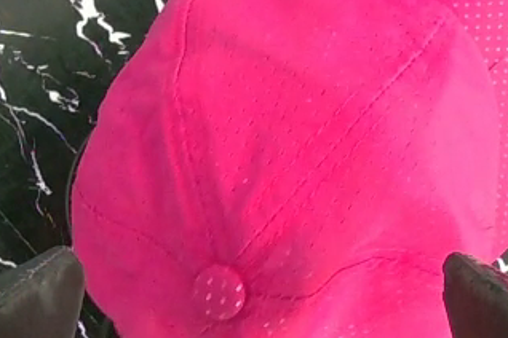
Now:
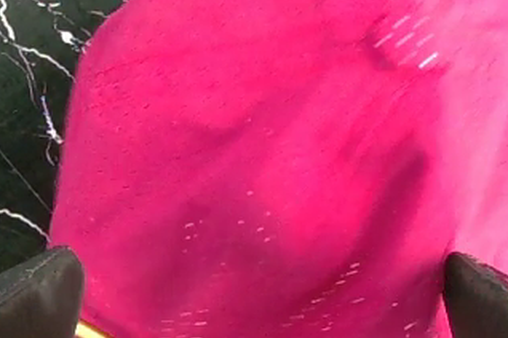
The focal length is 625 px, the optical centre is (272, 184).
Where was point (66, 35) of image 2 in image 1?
[53, 95]
